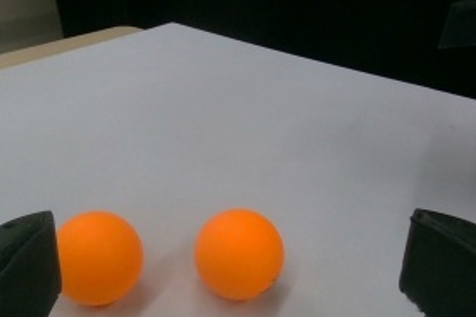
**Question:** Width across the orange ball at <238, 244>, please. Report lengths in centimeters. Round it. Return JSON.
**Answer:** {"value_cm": 4}

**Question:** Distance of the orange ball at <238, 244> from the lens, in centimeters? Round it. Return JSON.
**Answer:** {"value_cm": 15}

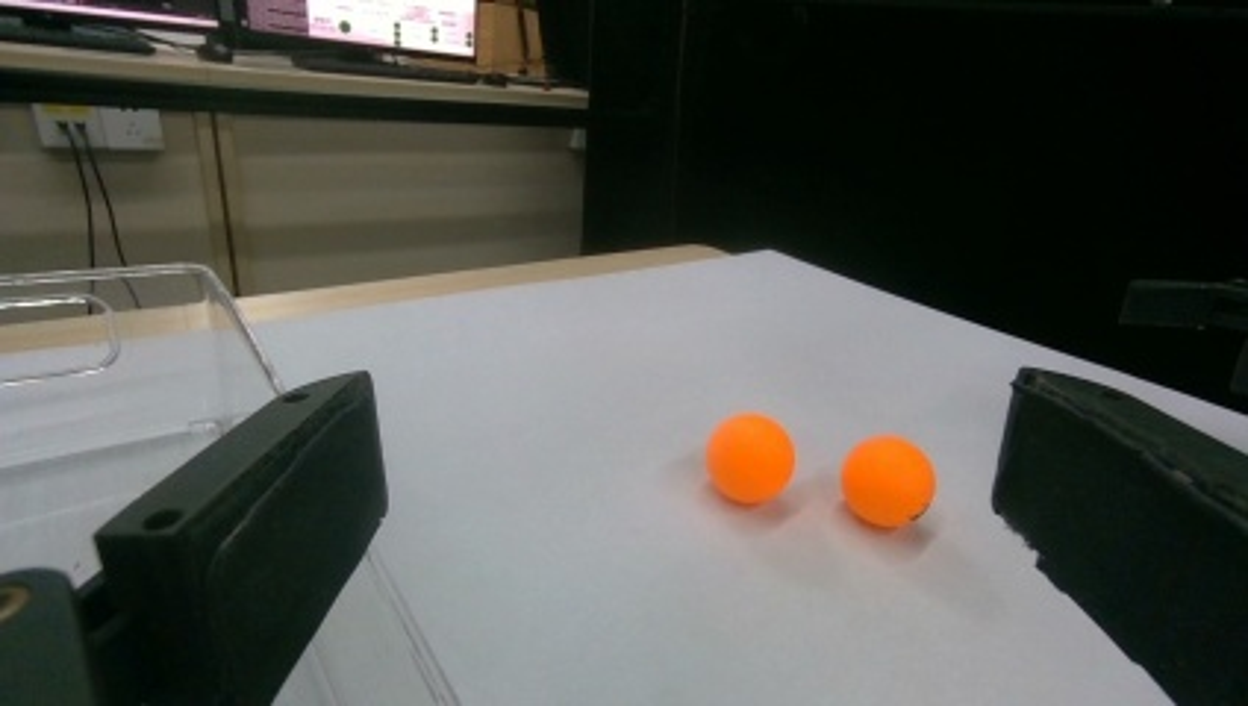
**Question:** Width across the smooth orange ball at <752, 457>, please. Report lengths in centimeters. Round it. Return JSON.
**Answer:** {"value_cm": 4}

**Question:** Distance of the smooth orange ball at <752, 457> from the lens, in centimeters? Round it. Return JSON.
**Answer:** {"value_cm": 27}

